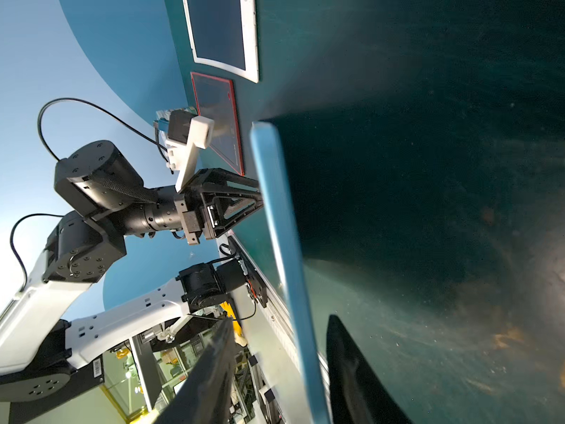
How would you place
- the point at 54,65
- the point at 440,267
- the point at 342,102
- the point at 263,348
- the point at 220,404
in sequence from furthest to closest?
the point at 263,348 > the point at 54,65 > the point at 342,102 > the point at 440,267 > the point at 220,404

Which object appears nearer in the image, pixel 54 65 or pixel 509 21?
pixel 509 21

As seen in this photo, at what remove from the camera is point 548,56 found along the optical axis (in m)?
0.089

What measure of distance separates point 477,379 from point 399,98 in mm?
170

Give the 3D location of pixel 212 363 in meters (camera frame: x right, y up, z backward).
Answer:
(-0.020, -0.041, -0.070)

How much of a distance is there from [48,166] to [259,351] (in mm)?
731

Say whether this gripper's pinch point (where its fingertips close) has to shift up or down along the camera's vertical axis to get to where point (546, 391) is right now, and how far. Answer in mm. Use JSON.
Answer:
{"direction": "down", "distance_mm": 38}

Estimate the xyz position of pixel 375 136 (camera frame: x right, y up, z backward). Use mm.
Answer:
(63, 48, -162)

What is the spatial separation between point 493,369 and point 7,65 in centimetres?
82.6

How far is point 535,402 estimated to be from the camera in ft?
0.441

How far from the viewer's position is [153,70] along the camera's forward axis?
22.24 inches

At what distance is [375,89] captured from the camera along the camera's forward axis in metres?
0.151

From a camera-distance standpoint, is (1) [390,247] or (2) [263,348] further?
(2) [263,348]

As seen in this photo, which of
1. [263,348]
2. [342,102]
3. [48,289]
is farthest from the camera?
[263,348]

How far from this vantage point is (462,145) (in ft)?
0.399

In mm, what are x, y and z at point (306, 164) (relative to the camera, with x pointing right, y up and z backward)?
(24, 45, -237)

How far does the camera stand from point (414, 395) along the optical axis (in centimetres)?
21.2

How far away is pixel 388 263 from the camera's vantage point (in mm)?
188

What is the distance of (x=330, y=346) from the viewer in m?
0.088

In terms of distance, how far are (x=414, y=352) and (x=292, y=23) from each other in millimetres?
267

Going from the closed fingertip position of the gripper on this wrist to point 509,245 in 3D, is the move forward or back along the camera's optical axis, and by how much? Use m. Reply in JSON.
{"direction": "forward", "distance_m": 0.022}

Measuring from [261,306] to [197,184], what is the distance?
1.200 ft

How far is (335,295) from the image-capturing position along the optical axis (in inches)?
10.55

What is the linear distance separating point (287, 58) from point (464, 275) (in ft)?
0.673

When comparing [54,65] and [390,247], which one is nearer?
[390,247]

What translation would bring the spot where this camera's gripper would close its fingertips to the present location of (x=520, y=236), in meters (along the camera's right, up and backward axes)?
(0.113, 0.036, -0.018)

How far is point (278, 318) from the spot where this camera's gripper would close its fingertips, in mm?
406
